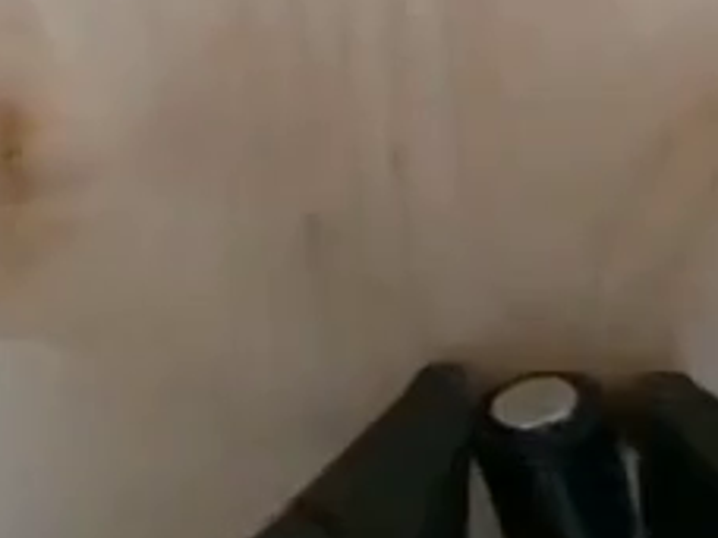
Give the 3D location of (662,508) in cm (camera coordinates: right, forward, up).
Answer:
(2.8, 9.2, -2.2)

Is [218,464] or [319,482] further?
[218,464]

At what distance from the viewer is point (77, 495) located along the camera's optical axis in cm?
10.6

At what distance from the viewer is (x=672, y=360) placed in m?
0.10

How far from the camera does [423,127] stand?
0.09 metres

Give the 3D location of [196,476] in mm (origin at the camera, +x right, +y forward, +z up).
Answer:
(-16, 104, -21)

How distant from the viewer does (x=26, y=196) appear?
9.0 centimetres

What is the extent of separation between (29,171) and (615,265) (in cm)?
5.1

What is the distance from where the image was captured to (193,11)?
0.08 m

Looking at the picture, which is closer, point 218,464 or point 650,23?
point 650,23

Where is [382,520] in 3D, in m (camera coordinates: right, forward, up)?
(0.002, 0.072, -0.018)

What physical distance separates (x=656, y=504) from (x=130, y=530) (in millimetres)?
53

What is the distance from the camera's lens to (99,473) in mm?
104

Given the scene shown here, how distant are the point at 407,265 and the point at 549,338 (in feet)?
0.05

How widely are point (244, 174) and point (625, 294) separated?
36mm

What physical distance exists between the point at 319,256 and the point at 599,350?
0.091ft

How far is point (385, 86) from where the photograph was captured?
84mm

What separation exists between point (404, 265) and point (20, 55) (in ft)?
0.12

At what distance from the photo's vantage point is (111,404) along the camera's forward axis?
0.329 ft

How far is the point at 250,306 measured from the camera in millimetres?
94
